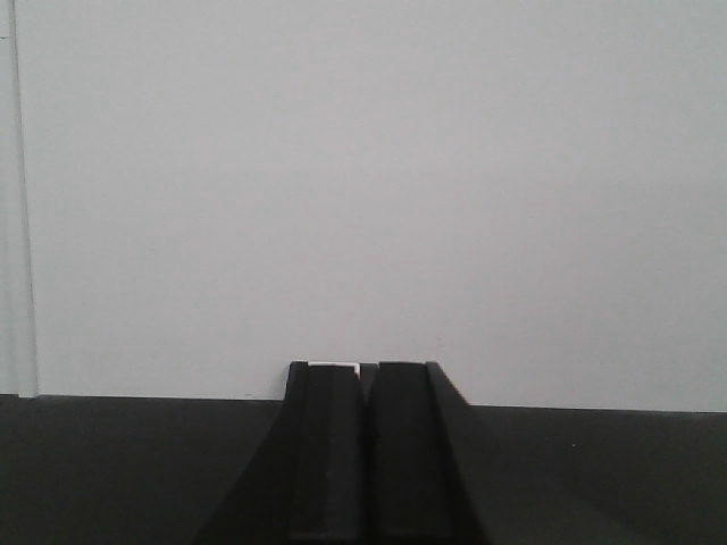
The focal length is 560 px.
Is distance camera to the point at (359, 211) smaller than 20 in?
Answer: no
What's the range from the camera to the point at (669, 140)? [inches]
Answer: It's 34.1 in away.
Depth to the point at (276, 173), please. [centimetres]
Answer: 87.5 cm, roughly.
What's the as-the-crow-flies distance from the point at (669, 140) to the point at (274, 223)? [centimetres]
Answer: I get 62.1 cm.
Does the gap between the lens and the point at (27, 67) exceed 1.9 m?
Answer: no
